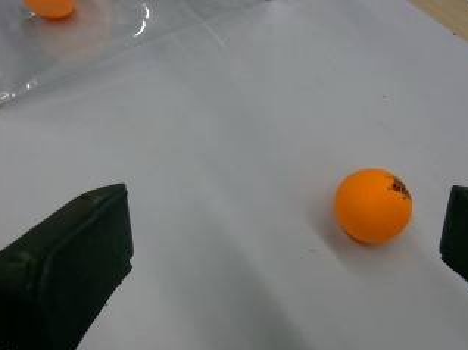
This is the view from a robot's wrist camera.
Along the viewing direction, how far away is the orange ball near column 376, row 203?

0.155 m

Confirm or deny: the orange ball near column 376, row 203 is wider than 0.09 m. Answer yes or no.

no

